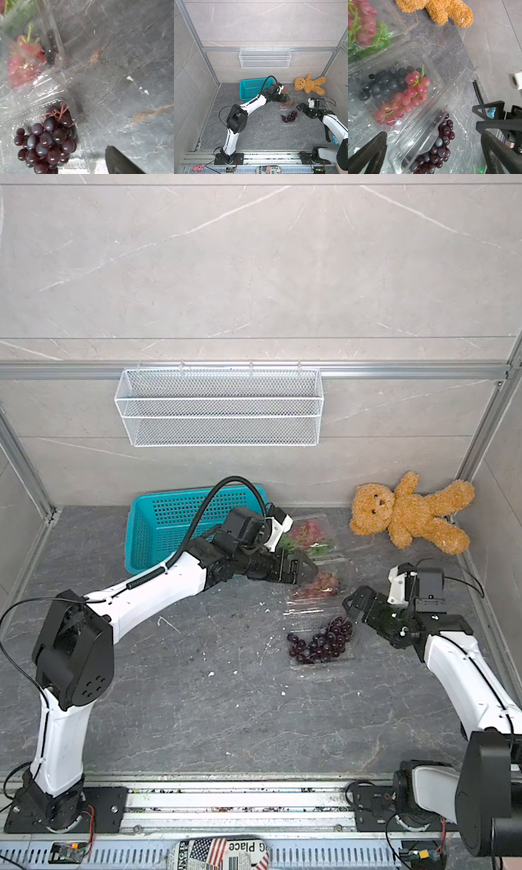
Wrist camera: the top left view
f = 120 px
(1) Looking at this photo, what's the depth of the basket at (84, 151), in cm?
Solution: 20.2
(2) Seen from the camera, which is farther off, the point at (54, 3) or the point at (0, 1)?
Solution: point at (54, 3)
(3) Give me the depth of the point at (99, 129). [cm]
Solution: 20.0
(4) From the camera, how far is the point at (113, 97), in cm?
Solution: 19.6
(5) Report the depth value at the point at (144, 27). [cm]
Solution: 18.8
